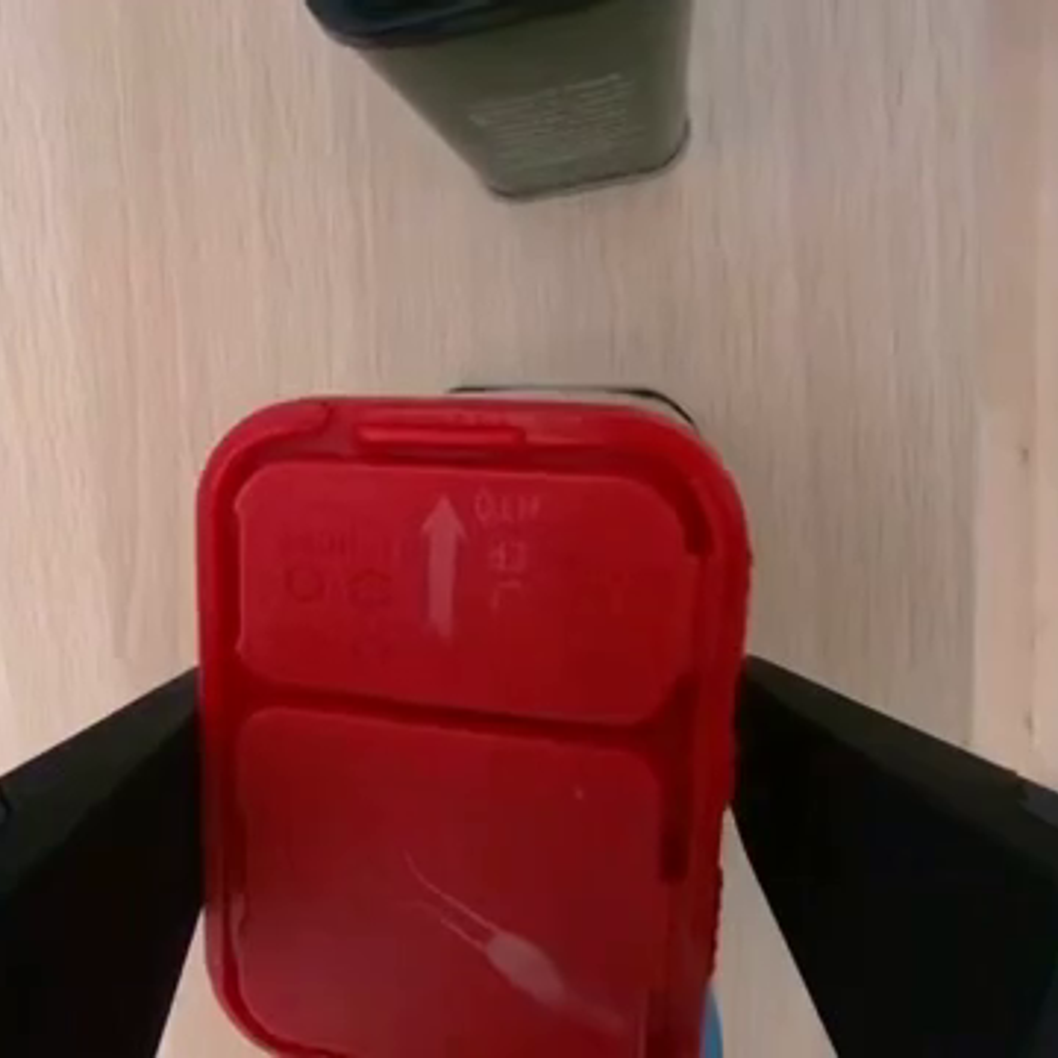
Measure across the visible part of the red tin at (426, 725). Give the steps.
Actual span ≈ 4.6 cm
Opposite edges: (204, 725), (733, 725)
Apparent span = 733 - 204 = 529 px
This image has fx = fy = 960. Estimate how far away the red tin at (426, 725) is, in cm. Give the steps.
Distance = focal length * actual span / apparent span = 960 * 4.6 / 529 = 8.3 cm
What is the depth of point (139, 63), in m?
0.162
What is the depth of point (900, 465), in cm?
14.2
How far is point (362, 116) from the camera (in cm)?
15.4
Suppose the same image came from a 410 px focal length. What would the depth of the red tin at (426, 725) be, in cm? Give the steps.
Distance = focal length * actual span / apparent span = 410 * 4.6 / 529 = 3.6 cm
